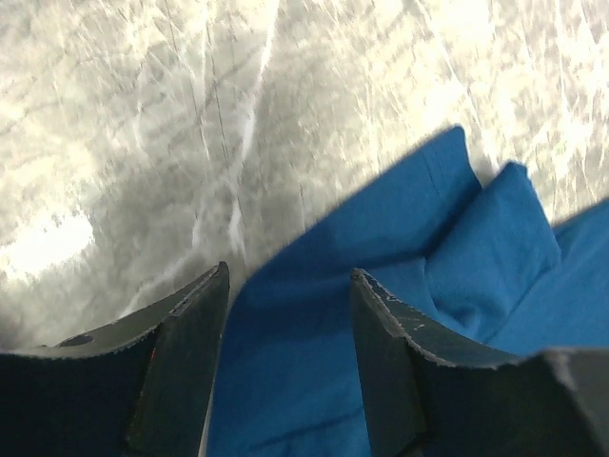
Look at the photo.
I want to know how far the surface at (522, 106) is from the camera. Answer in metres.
Its depth is about 0.204 metres.
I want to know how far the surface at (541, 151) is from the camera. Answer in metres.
Its depth is about 0.213 metres.
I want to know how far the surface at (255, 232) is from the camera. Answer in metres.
Its depth is about 0.159 metres.
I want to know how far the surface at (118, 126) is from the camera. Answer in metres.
Its depth is about 0.136 metres.
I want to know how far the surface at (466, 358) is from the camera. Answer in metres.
Its depth is about 0.063 metres.
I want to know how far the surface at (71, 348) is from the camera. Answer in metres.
Its depth is about 0.064 metres.
